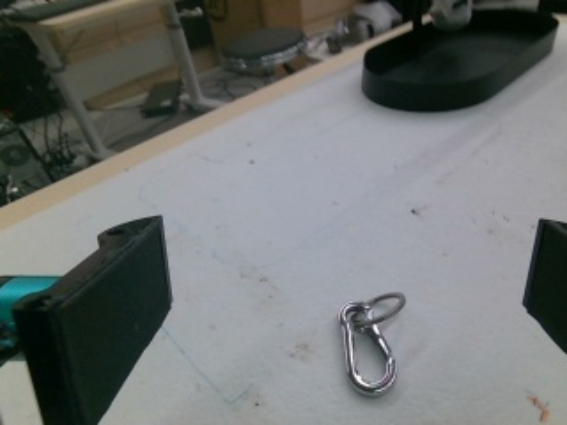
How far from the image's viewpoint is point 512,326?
188mm

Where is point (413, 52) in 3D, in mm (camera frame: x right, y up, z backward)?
(174, 214, -501)

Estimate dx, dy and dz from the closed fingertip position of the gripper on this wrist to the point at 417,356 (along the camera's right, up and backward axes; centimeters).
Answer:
(4.9, -6.4, -7.3)

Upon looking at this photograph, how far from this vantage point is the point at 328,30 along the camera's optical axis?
3.002 meters

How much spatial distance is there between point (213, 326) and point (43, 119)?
260.5 centimetres

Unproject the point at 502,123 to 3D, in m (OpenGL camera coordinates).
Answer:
(0.202, 0.083, -0.341)

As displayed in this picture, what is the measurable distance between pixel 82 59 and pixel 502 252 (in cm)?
209.6

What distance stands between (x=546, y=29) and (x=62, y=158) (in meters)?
2.032

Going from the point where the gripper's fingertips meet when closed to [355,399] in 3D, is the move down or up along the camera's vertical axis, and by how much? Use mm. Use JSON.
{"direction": "down", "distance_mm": 79}

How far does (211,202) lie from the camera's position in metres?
0.317

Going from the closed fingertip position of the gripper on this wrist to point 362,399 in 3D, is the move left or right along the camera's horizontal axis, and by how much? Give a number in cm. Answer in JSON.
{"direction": "right", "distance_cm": 1.9}

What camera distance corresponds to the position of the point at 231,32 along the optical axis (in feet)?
7.620

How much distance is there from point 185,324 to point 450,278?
0.156 m

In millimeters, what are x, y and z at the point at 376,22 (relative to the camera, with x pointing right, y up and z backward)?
(558, 1142, -2265)

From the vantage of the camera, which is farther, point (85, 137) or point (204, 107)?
point (204, 107)

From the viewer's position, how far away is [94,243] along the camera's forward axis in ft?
0.984

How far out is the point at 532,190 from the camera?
0.867 ft

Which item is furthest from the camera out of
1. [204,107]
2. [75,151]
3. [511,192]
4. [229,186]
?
[204,107]

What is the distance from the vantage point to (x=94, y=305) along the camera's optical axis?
6.4 centimetres

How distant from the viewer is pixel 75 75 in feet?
6.099

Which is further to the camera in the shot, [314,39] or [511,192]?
[314,39]

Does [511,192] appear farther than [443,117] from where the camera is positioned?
No

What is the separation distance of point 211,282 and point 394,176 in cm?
16.3

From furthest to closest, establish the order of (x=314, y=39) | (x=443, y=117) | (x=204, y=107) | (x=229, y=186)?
(x=314, y=39), (x=204, y=107), (x=443, y=117), (x=229, y=186)

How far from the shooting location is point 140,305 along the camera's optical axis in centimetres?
7.8

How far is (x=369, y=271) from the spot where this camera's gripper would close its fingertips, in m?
0.128

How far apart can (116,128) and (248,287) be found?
7.478ft
